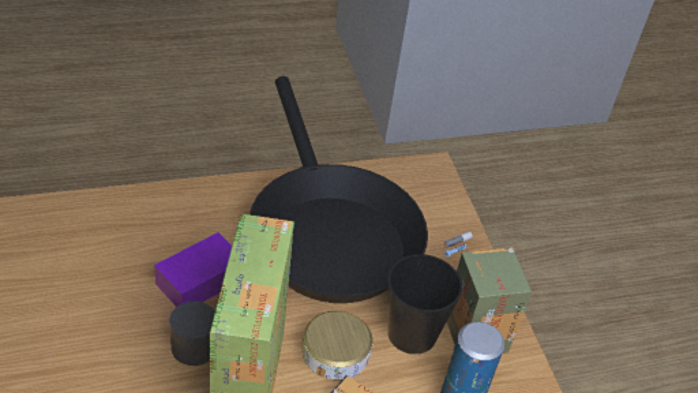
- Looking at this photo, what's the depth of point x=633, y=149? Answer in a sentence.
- Point x=633, y=149 lies at roughly 257 cm from the camera.
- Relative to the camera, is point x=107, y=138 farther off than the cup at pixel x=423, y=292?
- Yes.
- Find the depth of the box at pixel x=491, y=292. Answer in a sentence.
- The depth of the box at pixel x=491, y=292 is 113 cm.
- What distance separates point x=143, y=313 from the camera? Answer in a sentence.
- The distance from the camera to point x=143, y=313 comes out to 121 cm.
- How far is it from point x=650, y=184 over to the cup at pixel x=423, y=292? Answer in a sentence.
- The Euclidean distance from point x=650, y=184 to the cup at pixel x=423, y=292 measures 143 cm.
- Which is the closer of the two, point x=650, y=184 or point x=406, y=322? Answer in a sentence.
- Between point x=650, y=184 and point x=406, y=322, the one closer to the camera is point x=406, y=322.
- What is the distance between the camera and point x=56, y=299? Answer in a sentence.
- In this image, the depth of point x=56, y=299 is roughly 121 cm.
